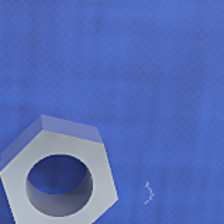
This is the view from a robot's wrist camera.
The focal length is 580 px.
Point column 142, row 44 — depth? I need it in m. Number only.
0.184
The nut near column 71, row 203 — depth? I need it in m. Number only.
0.185
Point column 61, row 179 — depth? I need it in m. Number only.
0.192
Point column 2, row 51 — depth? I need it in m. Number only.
0.178
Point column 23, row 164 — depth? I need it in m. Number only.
0.171
